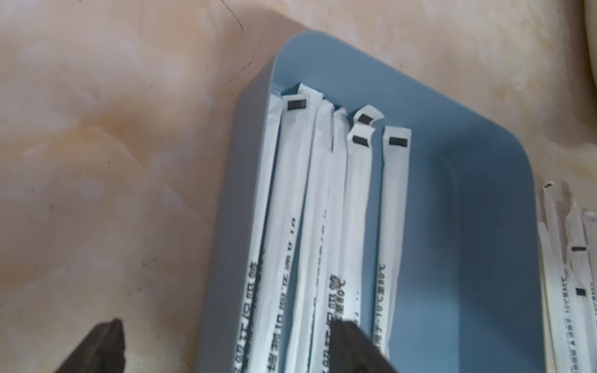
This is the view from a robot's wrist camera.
Q1. Could you check which is nearer to the camera, the spot at <538, 22> or the spot at <146, 109>?
A1. The spot at <146, 109>.

Q2. Estimate the camera's range to the spot at <550, 371>. Measure in mm. Roughly is fine.
A2. 319 mm.

Q3. Verify: the spot at <265, 1> has smaller depth from the camera than the spot at <51, 177>.
A3. No.

Q4. distance from the spot at <265, 1> to the spot at <321, 328> in mm? Roughly is fine.
A4. 152 mm.

Q5. Compare the spot at <434, 45> with the spot at <321, 328>: which one is closer to the camera?
A5. The spot at <321, 328>.

Q6. Could you tell me how far apart the spot at <550, 371> and the spot at <51, 177> really are in mm? Roughly is fine.
A6. 347 mm.

